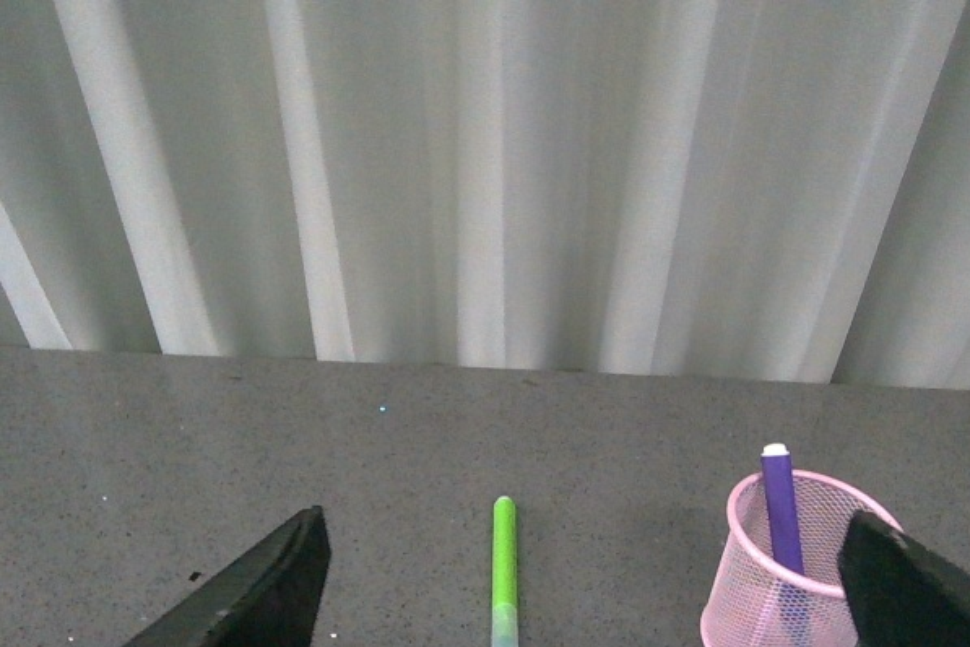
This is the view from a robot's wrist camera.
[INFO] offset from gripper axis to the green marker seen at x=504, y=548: left: 19 mm / down: 233 mm
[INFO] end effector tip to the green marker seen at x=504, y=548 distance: 341 mm
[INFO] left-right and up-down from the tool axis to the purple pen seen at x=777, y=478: right: 131 mm / down: 143 mm
